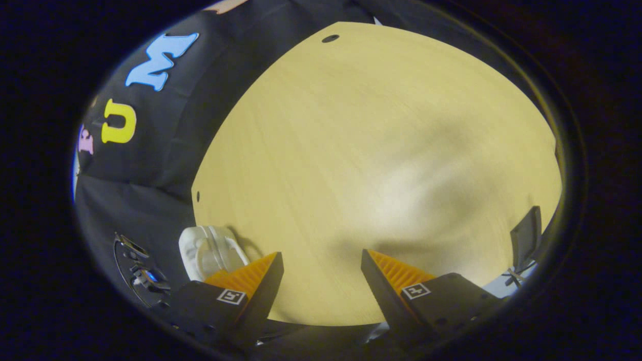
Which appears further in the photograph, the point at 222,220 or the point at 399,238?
the point at 222,220

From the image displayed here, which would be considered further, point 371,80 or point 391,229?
point 371,80

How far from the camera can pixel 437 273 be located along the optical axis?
0.441ft

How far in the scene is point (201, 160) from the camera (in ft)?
2.409

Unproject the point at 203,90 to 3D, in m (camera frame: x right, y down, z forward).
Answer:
(-0.472, -0.420, 0.425)

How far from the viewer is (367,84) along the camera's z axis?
0.226m

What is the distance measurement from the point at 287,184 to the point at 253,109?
29.4 centimetres

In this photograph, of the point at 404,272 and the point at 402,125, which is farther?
the point at 402,125

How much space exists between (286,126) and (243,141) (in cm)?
16.2

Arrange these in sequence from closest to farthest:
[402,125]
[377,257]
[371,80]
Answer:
[377,257] < [402,125] < [371,80]

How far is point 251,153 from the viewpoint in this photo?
14.29 inches

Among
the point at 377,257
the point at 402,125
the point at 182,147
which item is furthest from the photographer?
the point at 182,147

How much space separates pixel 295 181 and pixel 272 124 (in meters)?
0.170

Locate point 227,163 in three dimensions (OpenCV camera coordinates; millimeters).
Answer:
(-282, -62, 430)

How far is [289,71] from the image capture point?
344 mm

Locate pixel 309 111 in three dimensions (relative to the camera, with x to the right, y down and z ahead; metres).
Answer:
(-0.022, -0.151, 0.285)

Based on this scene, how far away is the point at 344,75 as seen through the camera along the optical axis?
253 mm

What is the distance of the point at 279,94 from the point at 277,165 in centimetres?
21.5

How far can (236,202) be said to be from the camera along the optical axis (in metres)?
0.375

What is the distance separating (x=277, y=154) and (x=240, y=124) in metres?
0.236

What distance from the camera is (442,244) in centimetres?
14.3

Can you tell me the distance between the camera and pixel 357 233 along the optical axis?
20.9 cm

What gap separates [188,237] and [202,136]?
0.611m
